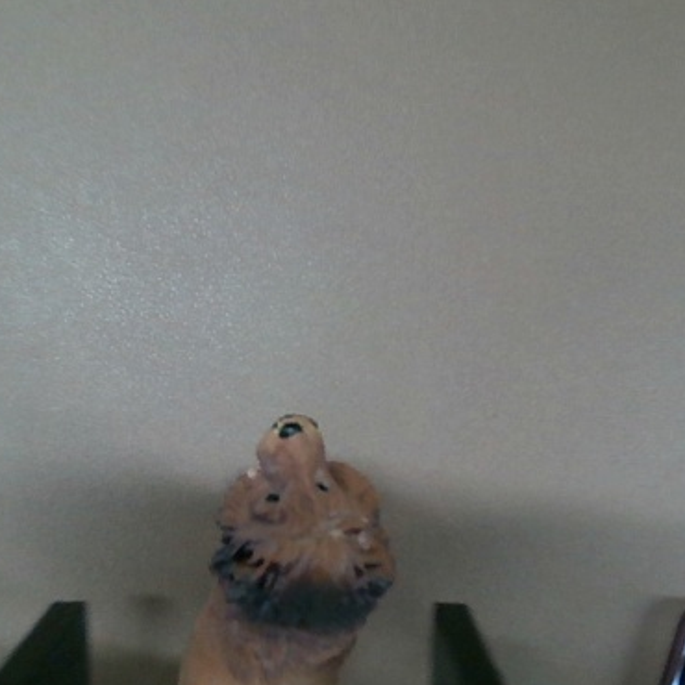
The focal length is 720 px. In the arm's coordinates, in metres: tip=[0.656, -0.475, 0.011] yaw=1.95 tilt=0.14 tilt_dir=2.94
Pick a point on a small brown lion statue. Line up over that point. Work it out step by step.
Small brown lion statue: pixel (286, 622)
Spot straight below the gripper: (260, 631)
Error right in the image: about 0.005 m
Error up in the image: about 0.014 m
Image right, in the arm's axes = (cos(yaw), sin(yaw)) = (cos(1.95), sin(1.95)) = (-0.370, 0.929)
Image up, in the arm's axes = (-sin(yaw), cos(yaw)) = (-0.929, -0.370)
Move = error right * image right + error up * image up = 0.005 * (-0.370, 0.929) + 0.014 * (-0.929, -0.370) = (-0.015, -0.001) m
Target = tip + move = (0.656, -0.475) + (-0.015, -0.001) = (0.641, -0.476) m
Distance to move = sqrt((-0.015)^2 + (-0.001)^2) = 0.015 m
Lined up before moving (within 0.02 m)? 0.015 < 0.02, so yes
